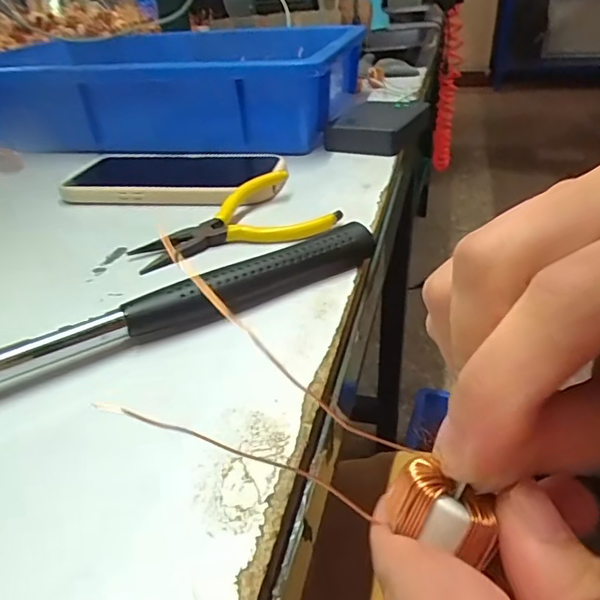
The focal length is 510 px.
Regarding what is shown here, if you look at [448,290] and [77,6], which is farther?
[77,6]

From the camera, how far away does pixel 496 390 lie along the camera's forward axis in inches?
3.84

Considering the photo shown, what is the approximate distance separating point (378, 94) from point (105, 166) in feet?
1.238

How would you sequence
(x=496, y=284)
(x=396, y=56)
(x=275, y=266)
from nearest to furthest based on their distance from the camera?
1. (x=496, y=284)
2. (x=275, y=266)
3. (x=396, y=56)

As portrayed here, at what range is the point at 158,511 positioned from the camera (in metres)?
0.156

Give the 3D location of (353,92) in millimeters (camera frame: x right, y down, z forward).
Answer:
(67, -260, 640)

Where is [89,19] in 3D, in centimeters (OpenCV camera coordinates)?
(-49.1, -65.4, 118.8)

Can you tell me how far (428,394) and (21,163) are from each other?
0.819m

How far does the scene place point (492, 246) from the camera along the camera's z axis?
107 mm

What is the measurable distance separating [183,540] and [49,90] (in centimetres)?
43.2

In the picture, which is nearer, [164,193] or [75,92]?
[164,193]

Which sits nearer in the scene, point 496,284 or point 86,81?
point 496,284

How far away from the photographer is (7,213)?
0.385m

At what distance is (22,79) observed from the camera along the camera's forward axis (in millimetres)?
437

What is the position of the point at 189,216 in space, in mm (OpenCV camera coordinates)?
(-78, -59, 363)

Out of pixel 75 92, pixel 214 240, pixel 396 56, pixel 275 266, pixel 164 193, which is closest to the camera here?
pixel 275 266

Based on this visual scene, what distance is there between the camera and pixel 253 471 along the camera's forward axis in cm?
16.7

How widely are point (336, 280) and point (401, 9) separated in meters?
1.512

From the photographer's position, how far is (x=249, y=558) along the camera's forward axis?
0.466 feet

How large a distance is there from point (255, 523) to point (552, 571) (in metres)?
0.084

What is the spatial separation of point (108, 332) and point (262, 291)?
2.86 inches

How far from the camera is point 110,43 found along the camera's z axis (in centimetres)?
63.7

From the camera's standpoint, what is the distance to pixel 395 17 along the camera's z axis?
1494 mm
